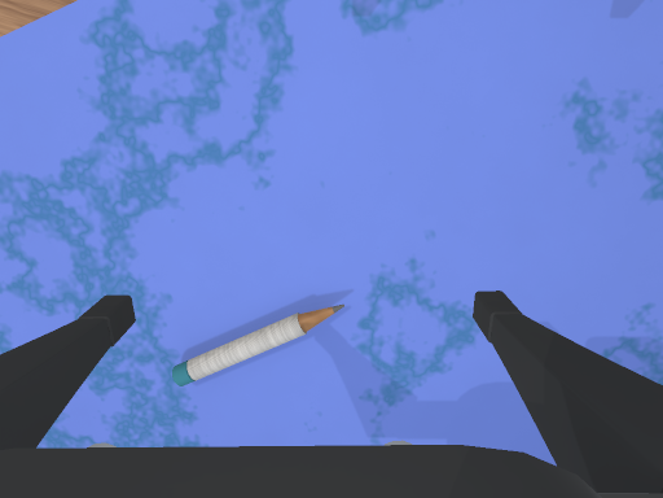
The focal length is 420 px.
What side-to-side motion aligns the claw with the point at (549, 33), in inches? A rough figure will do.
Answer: 4 in right
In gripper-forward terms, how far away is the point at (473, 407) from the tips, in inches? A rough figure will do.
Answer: approximately 4 in
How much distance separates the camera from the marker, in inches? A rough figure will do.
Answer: approximately 9 in
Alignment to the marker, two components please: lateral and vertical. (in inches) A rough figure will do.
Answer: 1 in left / 3 in down
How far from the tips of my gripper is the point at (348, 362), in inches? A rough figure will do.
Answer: approximately 5 in
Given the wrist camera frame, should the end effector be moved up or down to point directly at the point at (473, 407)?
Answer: down
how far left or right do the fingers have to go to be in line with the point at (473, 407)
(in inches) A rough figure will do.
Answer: 4 in right
